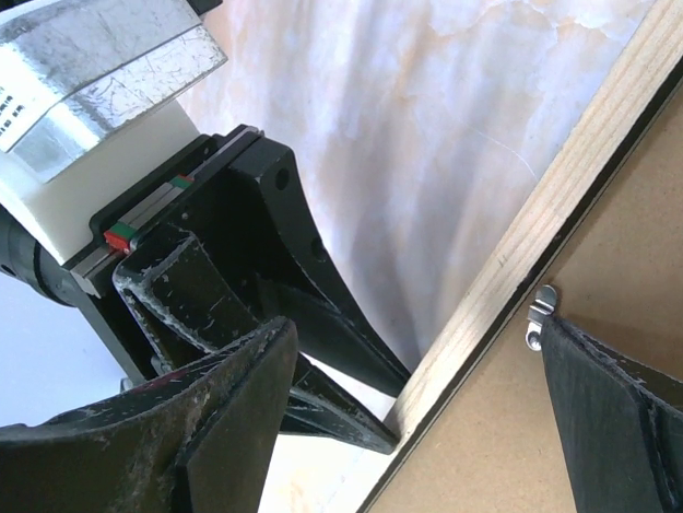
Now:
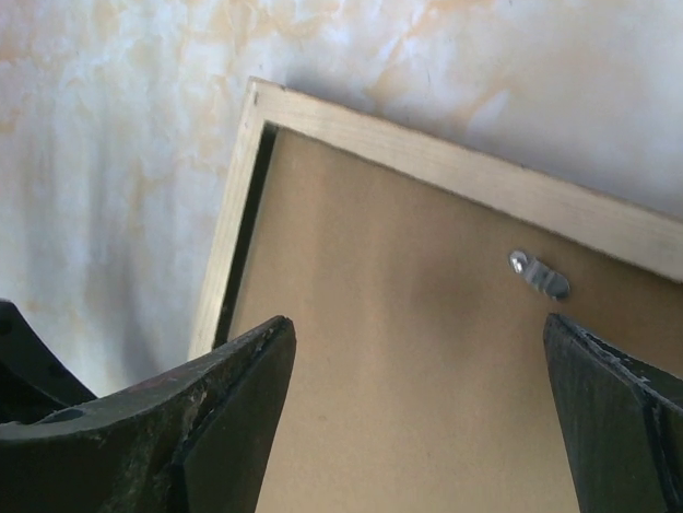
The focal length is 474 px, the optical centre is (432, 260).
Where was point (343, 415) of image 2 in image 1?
out of view
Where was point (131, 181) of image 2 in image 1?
[412, 33]
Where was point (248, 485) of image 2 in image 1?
on the gripper
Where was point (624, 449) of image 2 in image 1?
on the gripper
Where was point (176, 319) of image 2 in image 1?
[437, 228]
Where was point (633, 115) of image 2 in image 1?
out of view
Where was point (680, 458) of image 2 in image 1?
on the gripper
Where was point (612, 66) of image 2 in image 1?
out of view
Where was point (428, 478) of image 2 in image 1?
out of view
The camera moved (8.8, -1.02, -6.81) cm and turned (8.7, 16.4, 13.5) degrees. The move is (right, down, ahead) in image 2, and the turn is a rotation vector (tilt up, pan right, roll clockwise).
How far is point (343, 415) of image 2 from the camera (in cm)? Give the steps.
In image 1: out of view, so can't triangulate
Estimated depth: about 20.7 cm
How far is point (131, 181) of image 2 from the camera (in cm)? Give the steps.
In image 1: (412, 33)
Lens distortion: small
With the camera's turn undone = (412, 33) rotated by (-8.7, -16.4, -13.5) degrees = (231, 131)
Shift in x = 231 - 131 = 100 px
Pixels from centre = 231 - 432 = -201 px
Depth = (focal length * move right - pixels from centre * move ahead) / shift = (474 * 8.8 - (-201) * (-6.81)) / 100 = (4171.2 - 1368.81) / 100 = 2802.39 / 100 = 28.0 cm
